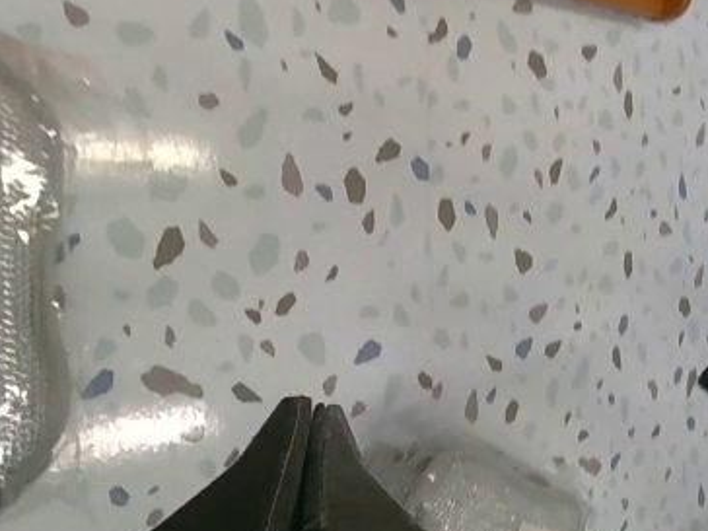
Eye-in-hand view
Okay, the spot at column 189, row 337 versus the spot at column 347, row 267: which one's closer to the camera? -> spot at column 189, row 337
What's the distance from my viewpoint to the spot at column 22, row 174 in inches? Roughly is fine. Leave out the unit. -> 9
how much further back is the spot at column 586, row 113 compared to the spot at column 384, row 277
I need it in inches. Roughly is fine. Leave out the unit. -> 5
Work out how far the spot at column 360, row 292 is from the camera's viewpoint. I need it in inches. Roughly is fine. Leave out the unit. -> 16
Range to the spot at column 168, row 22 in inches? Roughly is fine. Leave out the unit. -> 13
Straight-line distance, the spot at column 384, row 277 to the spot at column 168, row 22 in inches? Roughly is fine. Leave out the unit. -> 7
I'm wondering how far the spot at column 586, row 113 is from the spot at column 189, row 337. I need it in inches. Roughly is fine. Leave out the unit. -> 13
